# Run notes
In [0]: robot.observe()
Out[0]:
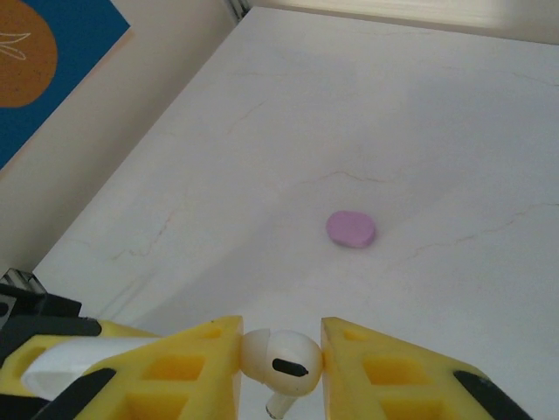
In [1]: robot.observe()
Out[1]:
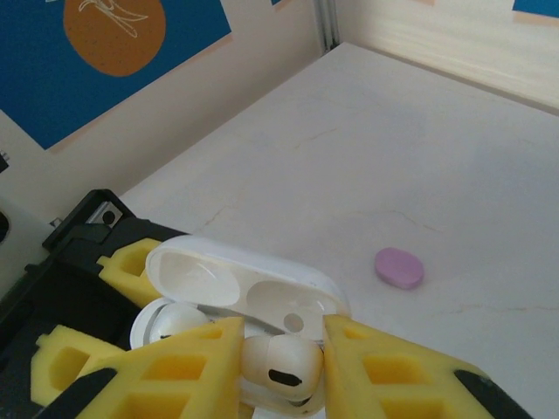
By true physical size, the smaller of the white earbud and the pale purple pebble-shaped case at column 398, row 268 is the white earbud.
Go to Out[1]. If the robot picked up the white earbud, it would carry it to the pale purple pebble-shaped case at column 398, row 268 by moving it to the right in the frame.
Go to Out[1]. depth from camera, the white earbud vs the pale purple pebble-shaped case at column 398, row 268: closer
